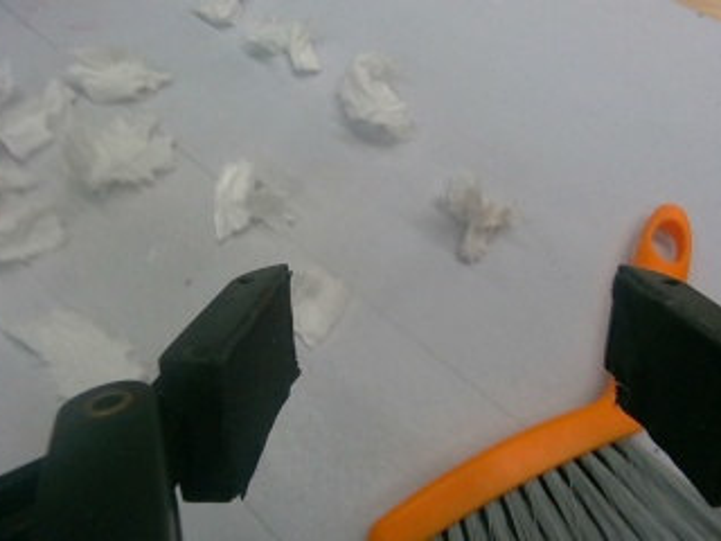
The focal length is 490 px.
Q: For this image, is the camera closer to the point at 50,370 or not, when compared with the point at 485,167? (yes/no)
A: yes
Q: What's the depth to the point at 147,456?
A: 5.9 centimeters.
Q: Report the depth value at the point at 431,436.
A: It's roughly 19.4 centimeters from the lens.
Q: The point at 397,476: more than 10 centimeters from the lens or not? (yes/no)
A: yes
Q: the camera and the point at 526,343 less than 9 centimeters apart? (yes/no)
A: no
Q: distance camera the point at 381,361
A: Estimated at 20.9 centimeters.
